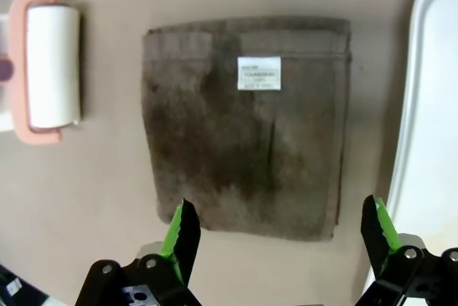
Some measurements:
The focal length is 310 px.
[request] To pick up the white label at pixel (x=258, y=72), how wide is it across, in cm? Answer in JSON.
[reply] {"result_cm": 3.1}
[request] The white label at pixel (x=258, y=72) — depth, in cm? Answer in JSON.
[reply] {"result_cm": 21.4}
